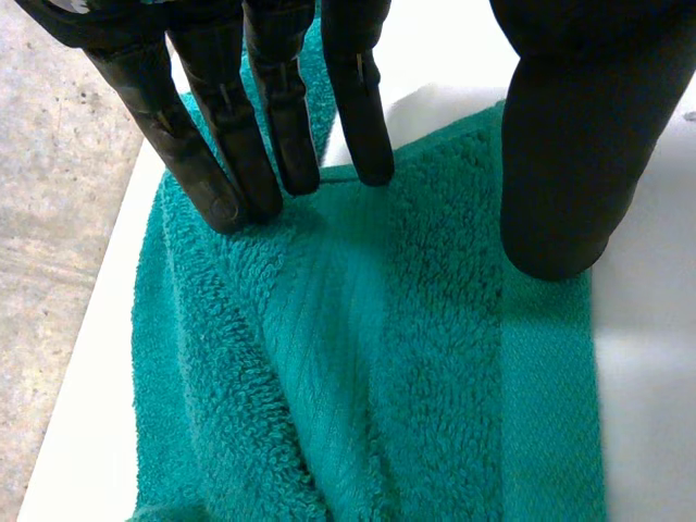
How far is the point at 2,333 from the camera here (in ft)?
1.45

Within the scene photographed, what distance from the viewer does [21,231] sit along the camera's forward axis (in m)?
0.45

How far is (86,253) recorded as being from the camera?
497 mm

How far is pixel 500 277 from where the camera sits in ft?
0.39

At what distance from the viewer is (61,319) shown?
1.570ft

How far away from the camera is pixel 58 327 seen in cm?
47.6

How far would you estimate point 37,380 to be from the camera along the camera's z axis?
467mm
